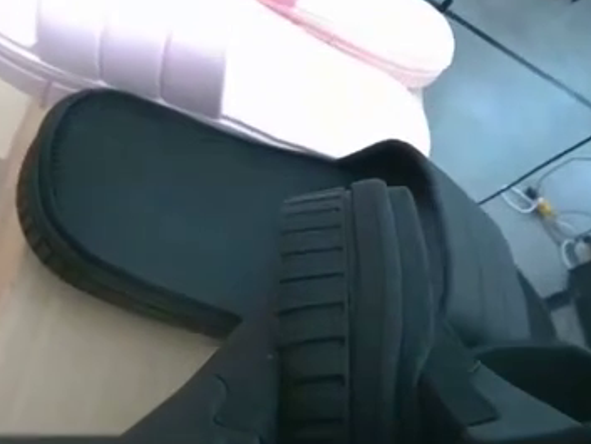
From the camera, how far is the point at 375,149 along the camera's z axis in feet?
0.77

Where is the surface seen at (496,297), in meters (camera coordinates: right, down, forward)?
(0.078, 0.029, 0.213)

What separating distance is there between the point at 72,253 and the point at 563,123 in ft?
10.58

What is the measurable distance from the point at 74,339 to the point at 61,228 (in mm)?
181

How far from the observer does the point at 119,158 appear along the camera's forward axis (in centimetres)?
18.1

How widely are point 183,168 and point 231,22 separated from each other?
0.192 feet

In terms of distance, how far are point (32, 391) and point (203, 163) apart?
7.21 inches

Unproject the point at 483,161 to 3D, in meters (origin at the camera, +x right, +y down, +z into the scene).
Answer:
(0.805, -0.259, 2.359)

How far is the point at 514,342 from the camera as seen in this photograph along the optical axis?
0.19 meters

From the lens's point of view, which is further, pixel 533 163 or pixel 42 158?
pixel 533 163

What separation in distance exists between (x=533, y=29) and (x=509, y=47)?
0.47 meters

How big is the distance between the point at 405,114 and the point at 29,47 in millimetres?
181

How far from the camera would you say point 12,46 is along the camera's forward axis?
0.19m

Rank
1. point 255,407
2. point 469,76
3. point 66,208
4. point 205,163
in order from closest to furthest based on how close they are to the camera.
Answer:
point 255,407 < point 66,208 < point 205,163 < point 469,76

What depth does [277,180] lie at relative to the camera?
222mm

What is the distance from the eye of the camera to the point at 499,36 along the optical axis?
3038mm

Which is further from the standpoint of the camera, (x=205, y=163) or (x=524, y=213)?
(x=524, y=213)

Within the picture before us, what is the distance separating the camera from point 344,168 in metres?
0.24

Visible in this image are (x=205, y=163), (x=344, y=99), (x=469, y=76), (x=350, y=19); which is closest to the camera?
(x=205, y=163)

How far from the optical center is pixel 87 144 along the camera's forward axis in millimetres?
176

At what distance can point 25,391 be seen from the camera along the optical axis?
29.0cm

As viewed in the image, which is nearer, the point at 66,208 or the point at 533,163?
the point at 66,208

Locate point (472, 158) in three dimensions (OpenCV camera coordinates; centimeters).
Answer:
(75.1, -27.0, 232.5)
